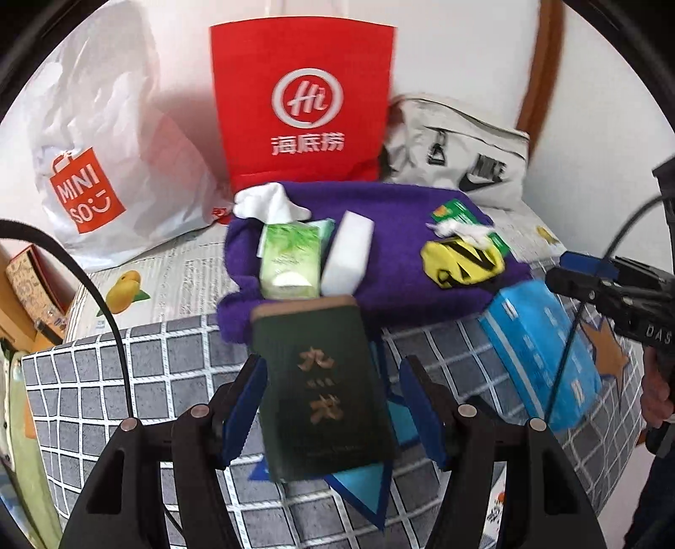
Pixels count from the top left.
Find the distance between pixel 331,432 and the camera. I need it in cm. 13.2 cm
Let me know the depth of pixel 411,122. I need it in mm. 332 mm
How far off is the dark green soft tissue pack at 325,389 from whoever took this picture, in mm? 147 mm
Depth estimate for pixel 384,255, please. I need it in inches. 11.9 in
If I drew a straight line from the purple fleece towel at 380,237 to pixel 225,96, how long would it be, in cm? 27.0 cm
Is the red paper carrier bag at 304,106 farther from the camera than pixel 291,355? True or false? true
